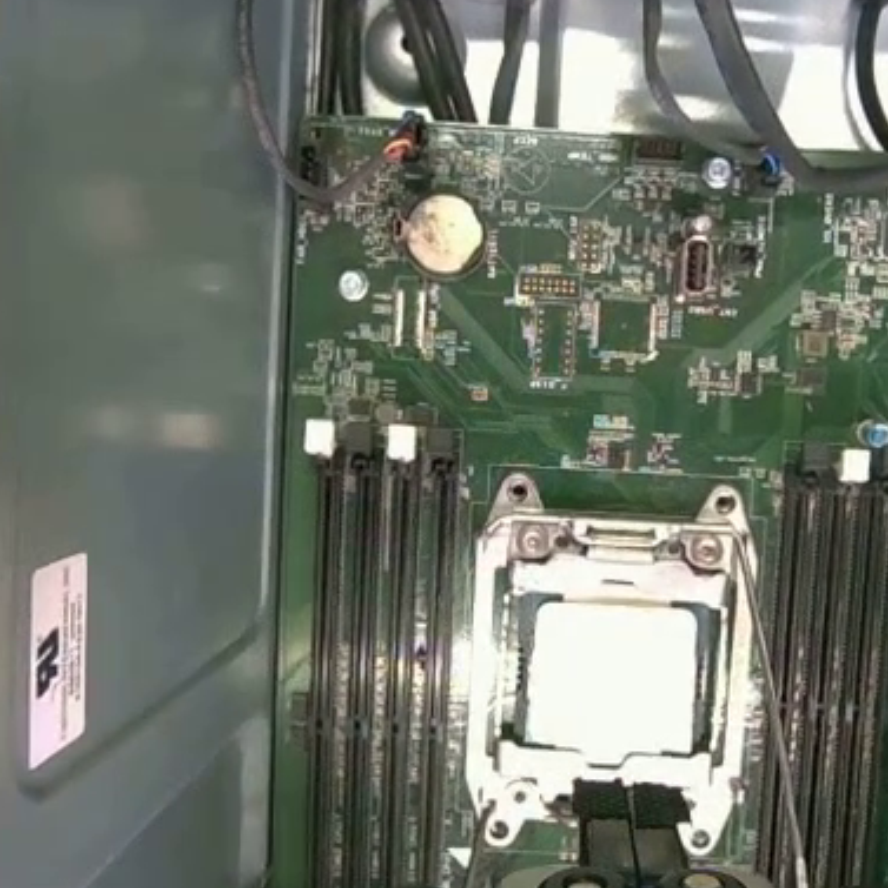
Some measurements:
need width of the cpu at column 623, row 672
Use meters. 0.046
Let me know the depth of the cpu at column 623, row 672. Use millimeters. 250
